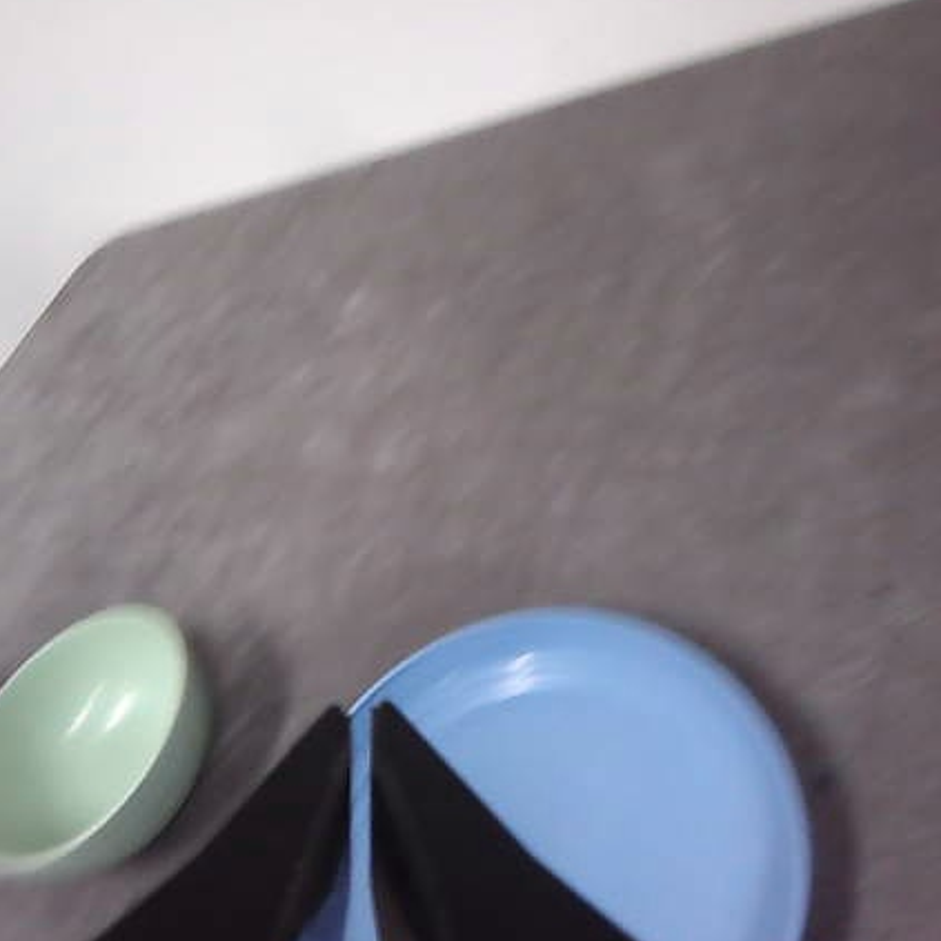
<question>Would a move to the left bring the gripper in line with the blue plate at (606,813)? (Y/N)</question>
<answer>N</answer>
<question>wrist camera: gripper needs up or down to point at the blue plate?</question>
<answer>down</answer>
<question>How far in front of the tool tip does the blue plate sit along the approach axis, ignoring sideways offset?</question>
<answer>201 millimeters</answer>
